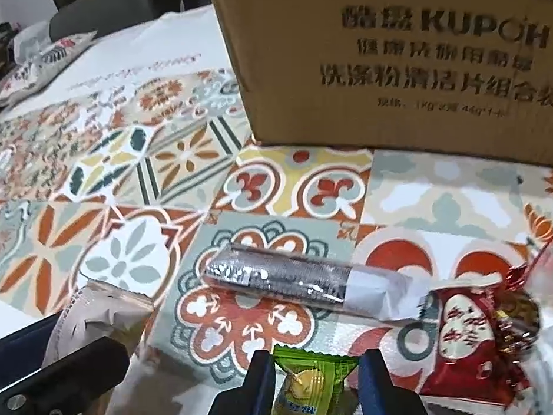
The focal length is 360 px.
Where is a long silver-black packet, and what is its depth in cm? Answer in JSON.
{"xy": [305, 284], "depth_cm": 15.6}
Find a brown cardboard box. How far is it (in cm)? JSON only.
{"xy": [429, 51], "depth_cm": 15.2}
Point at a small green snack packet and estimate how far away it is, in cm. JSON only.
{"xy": [311, 396], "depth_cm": 12.9}
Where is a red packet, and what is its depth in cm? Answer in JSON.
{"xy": [467, 346], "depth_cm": 12.7}
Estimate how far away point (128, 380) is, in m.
0.16
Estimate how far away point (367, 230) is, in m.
0.19
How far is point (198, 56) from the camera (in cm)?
36.6
